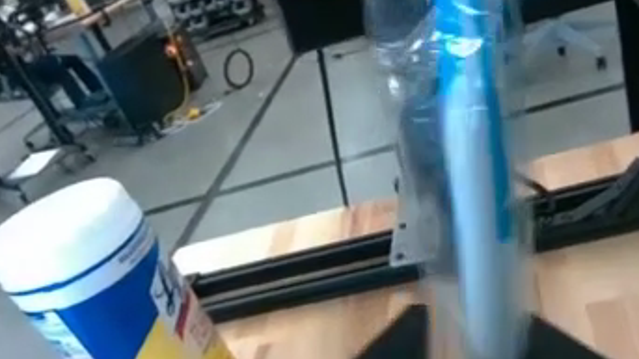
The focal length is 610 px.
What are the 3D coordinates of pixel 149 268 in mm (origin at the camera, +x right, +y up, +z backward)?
(-128, -70, -483)

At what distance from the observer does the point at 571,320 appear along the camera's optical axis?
1.642ft

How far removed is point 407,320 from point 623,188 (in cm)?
57.0

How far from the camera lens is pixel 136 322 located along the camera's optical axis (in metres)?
0.477

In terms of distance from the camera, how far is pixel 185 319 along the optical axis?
20.02 inches

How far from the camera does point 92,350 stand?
0.478m

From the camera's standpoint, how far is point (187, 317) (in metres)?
0.511

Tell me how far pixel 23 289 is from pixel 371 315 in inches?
12.05

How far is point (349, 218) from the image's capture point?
77.8 cm

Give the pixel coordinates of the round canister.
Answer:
[118,313]

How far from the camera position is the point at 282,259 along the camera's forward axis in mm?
708

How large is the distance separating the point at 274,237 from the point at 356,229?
121 mm

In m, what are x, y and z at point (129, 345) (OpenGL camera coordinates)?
(-0.144, -0.128, -0.480)

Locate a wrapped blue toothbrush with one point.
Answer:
(466,203)

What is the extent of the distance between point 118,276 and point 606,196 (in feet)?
1.536

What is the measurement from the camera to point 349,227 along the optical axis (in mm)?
755
